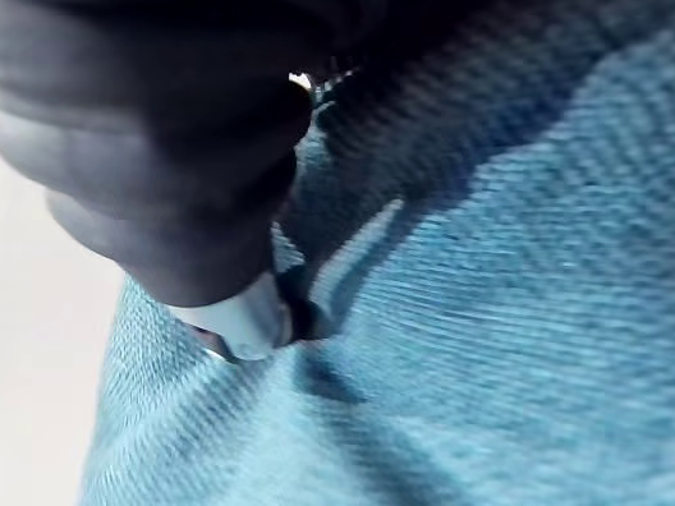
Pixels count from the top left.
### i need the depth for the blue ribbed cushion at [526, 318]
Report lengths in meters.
0.05 meters

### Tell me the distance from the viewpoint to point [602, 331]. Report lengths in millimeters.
48 millimeters

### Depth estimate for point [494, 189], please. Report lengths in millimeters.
56 millimeters

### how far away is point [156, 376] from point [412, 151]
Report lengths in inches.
3 inches

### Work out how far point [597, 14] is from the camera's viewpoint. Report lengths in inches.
2 inches

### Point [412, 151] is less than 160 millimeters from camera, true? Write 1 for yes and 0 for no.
1

